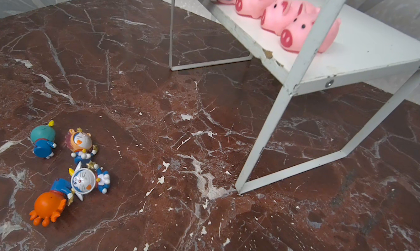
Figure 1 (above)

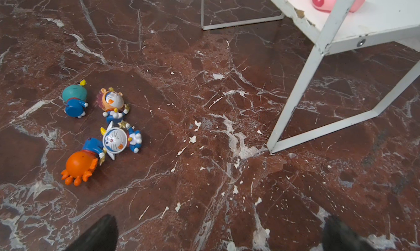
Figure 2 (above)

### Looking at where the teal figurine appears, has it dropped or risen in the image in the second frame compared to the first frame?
Risen

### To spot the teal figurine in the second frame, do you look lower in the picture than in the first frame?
No

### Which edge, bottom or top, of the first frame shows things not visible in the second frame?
Top

